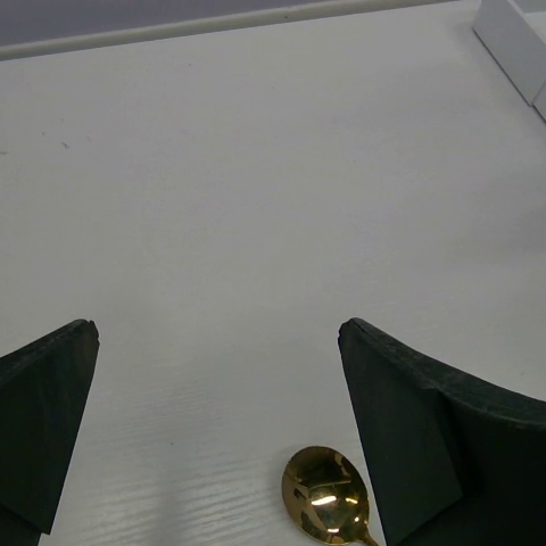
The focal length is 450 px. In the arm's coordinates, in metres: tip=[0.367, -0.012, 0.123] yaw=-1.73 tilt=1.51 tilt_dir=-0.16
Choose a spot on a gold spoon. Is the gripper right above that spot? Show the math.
Gold spoon: pixel (324, 489)
Where the gripper would land: (233, 428)
Gap right in the picture ≈ 0.042 m
Gap up in the picture ≈ -0.036 m
Picture right, in the arm's axes = (cos(yaw), sin(yaw)) = (cos(-1.73), sin(-1.73)) = (-0.159, -0.987)
Picture up, in the arm's axes = (-sin(yaw), cos(yaw)) = (0.987, -0.159)
Move = gap right * picture right + gap up * picture up = 0.042 * (-0.159, -0.987) + (-0.036) * (0.987, -0.159) = (-0.042, -0.036) m
Target = tip + move = (0.367, -0.012) + (-0.042, -0.036) = (0.325, -0.048) m
Length of the move = sqrt((-0.042)^2 + (-0.036)^2) = 0.055 m
Lined up (within 0.02 m)? 0.055 >= 0.02, so no
